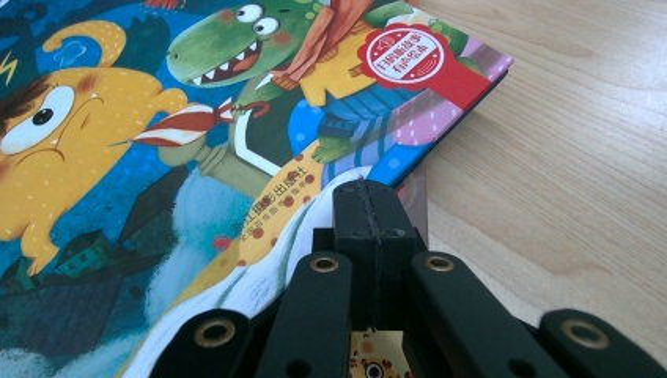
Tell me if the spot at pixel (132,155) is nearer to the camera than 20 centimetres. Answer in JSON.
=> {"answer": true}
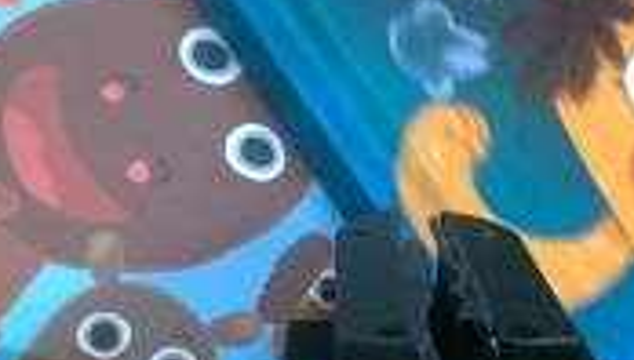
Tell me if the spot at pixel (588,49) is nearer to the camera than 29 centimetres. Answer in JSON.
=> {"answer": true}
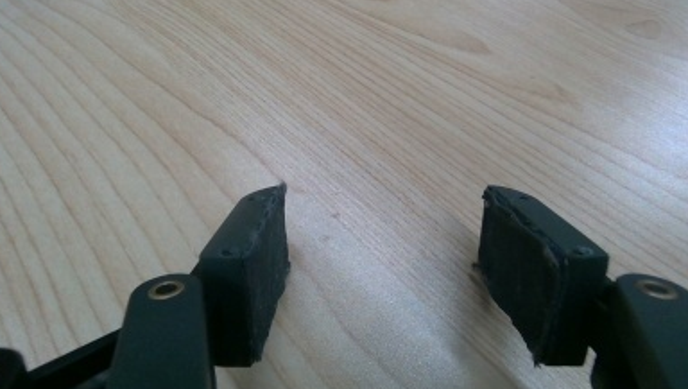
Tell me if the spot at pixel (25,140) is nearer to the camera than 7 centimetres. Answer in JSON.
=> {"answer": false}
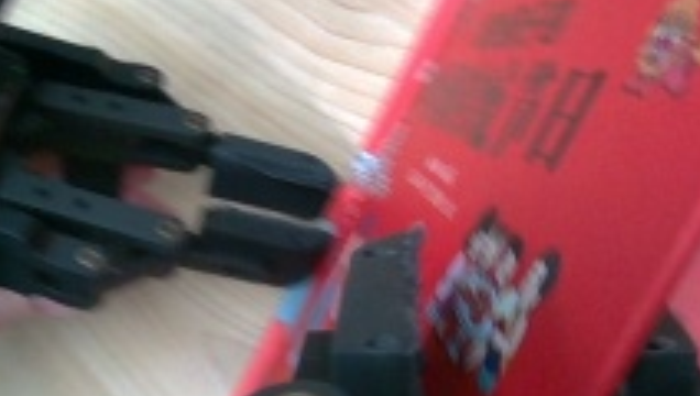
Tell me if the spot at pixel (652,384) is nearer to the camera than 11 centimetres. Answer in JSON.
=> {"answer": true}
